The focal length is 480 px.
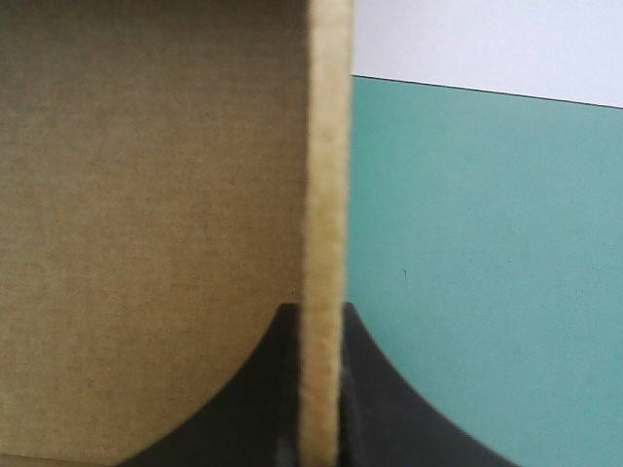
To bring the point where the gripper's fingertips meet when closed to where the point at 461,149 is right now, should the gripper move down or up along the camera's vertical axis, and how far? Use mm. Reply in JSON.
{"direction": "up", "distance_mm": 93}

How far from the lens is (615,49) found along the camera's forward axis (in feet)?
1.603

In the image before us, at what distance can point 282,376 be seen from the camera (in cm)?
8.5

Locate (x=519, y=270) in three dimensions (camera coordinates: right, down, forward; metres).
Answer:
(0.182, 0.053, 0.423)

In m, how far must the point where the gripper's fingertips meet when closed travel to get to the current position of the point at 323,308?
0.051

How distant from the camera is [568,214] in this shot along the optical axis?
0.434 m

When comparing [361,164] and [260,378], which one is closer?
[260,378]

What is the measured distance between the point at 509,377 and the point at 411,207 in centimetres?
16.8

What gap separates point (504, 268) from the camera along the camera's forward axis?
426mm

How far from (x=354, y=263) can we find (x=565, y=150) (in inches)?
8.89

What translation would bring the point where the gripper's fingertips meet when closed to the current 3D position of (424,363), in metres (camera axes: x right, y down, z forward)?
(0.095, 0.096, 0.285)

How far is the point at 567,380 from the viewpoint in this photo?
38.3 cm

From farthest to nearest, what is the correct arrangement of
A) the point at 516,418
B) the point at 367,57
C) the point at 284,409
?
the point at 367,57, the point at 516,418, the point at 284,409

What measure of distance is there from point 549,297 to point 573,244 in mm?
53

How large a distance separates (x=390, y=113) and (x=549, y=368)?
280mm

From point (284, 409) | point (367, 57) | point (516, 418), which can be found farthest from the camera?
point (367, 57)

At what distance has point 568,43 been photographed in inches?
19.68

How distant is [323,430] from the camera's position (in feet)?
0.256

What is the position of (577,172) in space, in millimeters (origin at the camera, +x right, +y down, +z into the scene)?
(247, -35, 448)

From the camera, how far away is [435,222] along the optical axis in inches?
17.85

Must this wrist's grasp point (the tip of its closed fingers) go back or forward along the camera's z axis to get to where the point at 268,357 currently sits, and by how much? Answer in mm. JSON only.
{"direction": "back", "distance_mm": 32}

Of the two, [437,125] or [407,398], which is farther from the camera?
[437,125]

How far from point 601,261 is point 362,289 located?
0.203 m

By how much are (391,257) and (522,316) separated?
0.119m

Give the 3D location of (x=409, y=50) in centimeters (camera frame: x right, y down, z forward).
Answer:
(10.8, -17.6, 52.8)

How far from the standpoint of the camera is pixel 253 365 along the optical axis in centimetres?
8.8

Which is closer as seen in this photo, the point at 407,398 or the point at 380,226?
the point at 407,398
